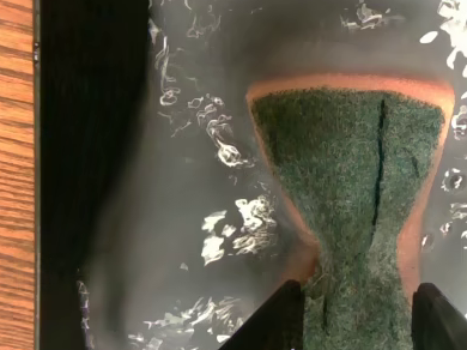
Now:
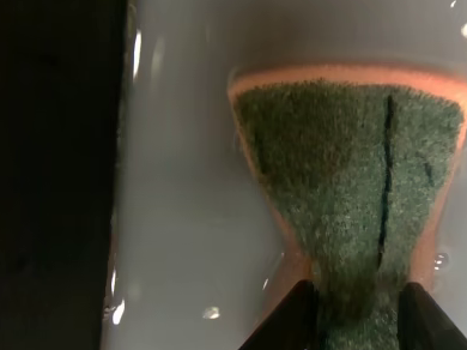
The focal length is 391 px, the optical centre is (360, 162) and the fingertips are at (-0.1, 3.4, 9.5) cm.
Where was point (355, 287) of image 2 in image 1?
[353, 260]
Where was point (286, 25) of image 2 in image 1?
[296, 34]
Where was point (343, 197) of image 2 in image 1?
[344, 184]
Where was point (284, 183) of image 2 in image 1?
[294, 174]
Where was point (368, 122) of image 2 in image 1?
[364, 122]
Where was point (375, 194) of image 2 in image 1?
[370, 183]
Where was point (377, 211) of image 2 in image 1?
[372, 197]
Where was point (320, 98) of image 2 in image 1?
[324, 103]
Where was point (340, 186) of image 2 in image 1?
[341, 175]
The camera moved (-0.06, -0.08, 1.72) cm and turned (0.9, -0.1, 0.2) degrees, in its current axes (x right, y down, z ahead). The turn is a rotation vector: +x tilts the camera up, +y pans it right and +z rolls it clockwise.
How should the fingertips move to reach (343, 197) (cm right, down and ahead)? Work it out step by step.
Match in image 1: (344, 184)
Lens distortion: small
With the camera's turn undone = (344, 184) rotated by (-0.9, 0.1, -0.2) degrees = (345, 190)
Parallax in y = 190 − 197 = -7 px, too small to triangulate
Estimated depth ≈ 9.1 cm
Right of the camera = (x − centre x) × depth / focal length = (343 − 360) × 9.1 / 391 = -0.4 cm
Down from the camera = (y − centre y) × depth / focal length = (197 − 162) × 9.1 / 391 = 0.8 cm
From the fingertips = (right, down, depth) − fingertips = (-0.4, 0.8, 9.1) − (-0.1, 3.4, 9.5) = (-0.3, -2.6, -0.4) cm
Between the fingers? no
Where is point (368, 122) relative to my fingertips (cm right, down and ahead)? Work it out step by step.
Match in image 1: (364, 122)
Lens distortion: small
With the camera's turn undone = (364, 122) rotated by (-0.9, 0.1, -0.2) degrees = (365, 128)
Parallax in y = 128 − 122 = 6 px, too small to triangulate
Estimated depth ≈ 8.9 cm
Right of the camera = (x − centre x) × depth / focal length = (368 − 360) × 8.9 / 391 = 0.2 cm
Down from the camera = (y − centre y) × depth / focal length = (122 − 162) × 8.9 / 391 = -0.9 cm
From the fingertips = (right, down, depth) − fingertips = (0.2, -0.9, 8.9) − (-0.1, 3.4, 9.5) = (0.3, -4.3, -0.6) cm
Between the fingers? no
